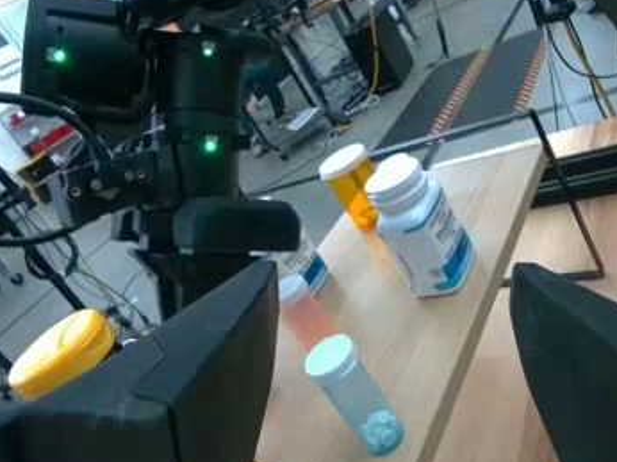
[request] left or right for the white cap located at [341, 163]
Reply in plain English.
[reply] I'd say left.
[request] What distance is the yellow cap located at [72, 348] from the camera at? Answer in cm. Reply in plain English.
[reply] About 24.9 centimetres from the camera.
[request] left/right distance from the fingertips to the white bottle located at [423, 234]
Answer in cm. Reply in plain English.
[reply] My estimate is 3.7 centimetres to the right.
